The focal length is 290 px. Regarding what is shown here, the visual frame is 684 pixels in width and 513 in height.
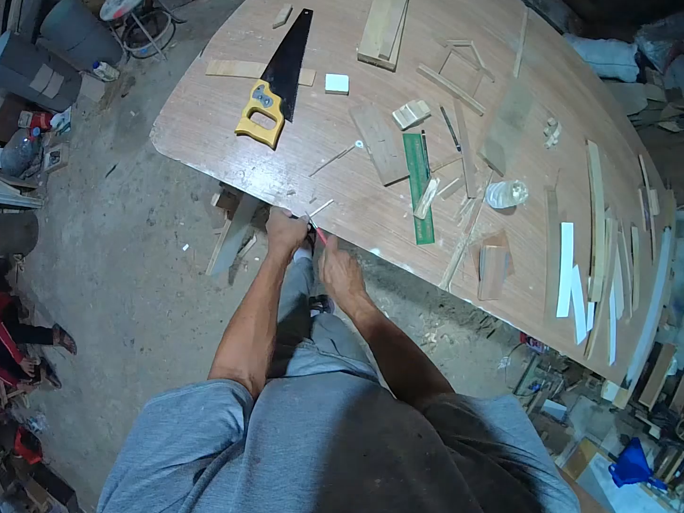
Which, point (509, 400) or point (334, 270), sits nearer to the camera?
point (509, 400)

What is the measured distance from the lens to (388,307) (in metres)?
1.418

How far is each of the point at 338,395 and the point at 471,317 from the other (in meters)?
1.359

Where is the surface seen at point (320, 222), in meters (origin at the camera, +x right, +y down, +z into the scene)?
(-0.045, -0.071, 0.598)

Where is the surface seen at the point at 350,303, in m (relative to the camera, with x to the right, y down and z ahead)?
(0.015, 0.083, 0.513)

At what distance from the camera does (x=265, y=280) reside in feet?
1.432

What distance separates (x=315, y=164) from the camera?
590 millimetres

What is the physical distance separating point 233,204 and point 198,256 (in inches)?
20.14

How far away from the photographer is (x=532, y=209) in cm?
68.0

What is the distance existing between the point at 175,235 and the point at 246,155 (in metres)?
0.947

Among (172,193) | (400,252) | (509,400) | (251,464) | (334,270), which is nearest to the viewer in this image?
(251,464)

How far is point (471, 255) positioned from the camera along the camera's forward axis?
65.3 centimetres

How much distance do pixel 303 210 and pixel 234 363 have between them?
1.136ft

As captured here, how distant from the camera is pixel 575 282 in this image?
2.313ft

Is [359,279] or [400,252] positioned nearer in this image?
[359,279]

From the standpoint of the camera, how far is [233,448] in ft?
0.739

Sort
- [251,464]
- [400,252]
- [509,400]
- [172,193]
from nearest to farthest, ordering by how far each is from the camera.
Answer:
[251,464], [509,400], [400,252], [172,193]

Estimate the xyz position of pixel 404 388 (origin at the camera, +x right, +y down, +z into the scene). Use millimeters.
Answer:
(89, 186, 375)

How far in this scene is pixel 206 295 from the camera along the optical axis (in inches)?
51.18

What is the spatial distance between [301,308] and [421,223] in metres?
0.489

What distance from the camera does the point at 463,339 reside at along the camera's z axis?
150.8 centimetres

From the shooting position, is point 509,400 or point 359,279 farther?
point 359,279

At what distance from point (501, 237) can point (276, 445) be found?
0.676 m
